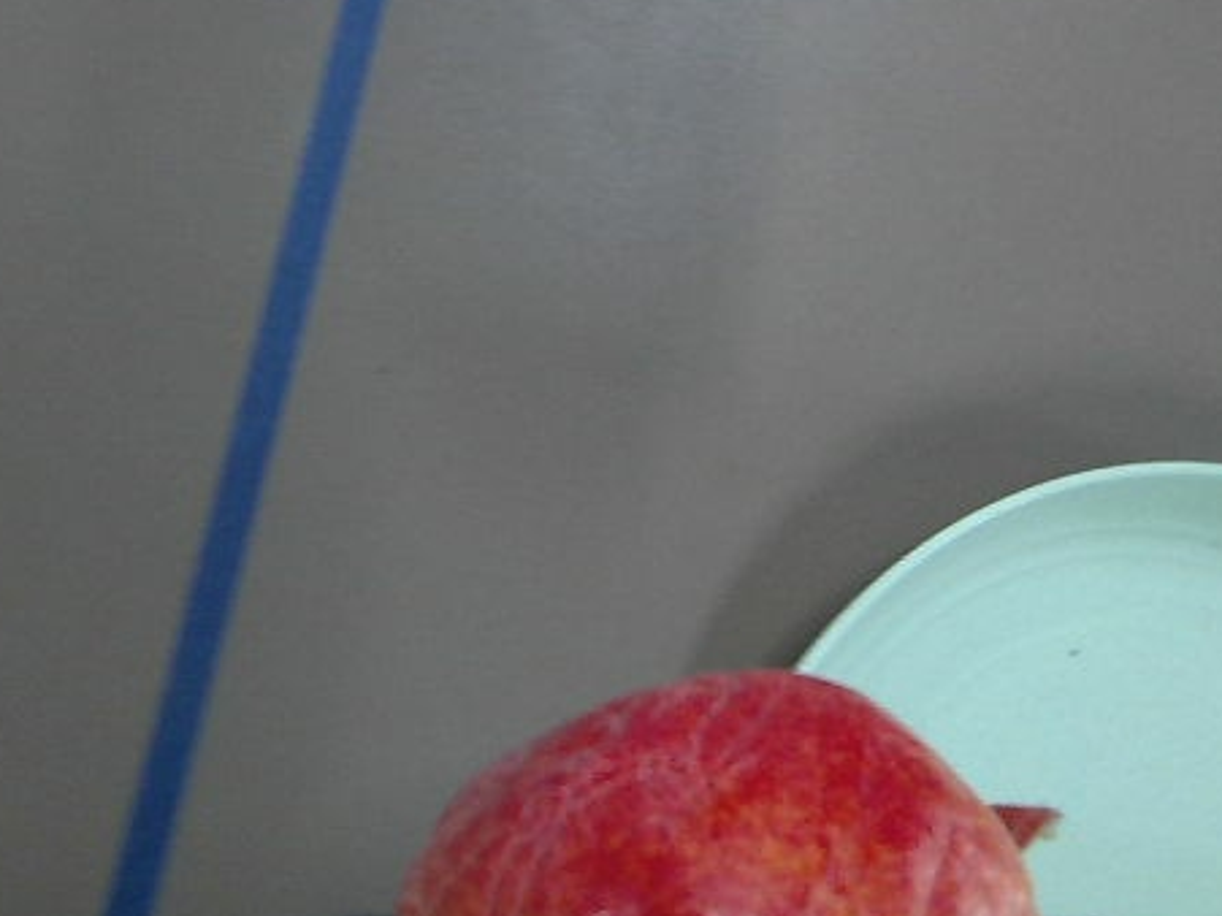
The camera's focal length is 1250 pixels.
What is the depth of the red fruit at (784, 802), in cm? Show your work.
Physical size ≈ 6.5 cm
Endpoints: (453, 802), (979, 802)
Size in pixels = 979 - 453 = 526 px
Depth = focal length * physical size / size in pixels = 1250 * 6.5 / 526 = 15.4 cm
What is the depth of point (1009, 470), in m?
0.312
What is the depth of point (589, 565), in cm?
29.3
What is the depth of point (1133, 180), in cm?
32.9
